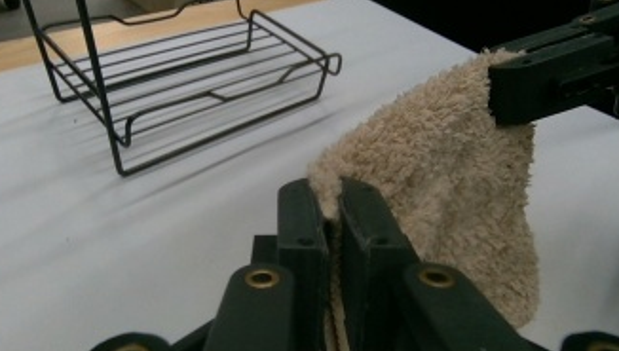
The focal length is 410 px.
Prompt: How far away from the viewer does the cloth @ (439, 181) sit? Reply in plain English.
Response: The camera is 14.5 cm from the cloth @ (439, 181).

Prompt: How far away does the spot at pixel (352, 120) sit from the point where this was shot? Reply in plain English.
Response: The spot at pixel (352, 120) sits about 37.7 cm away.

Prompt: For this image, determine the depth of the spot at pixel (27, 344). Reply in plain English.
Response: 18.7 cm or so.

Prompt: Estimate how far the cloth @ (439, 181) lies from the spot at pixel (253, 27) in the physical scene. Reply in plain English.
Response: roughly 39.7 cm

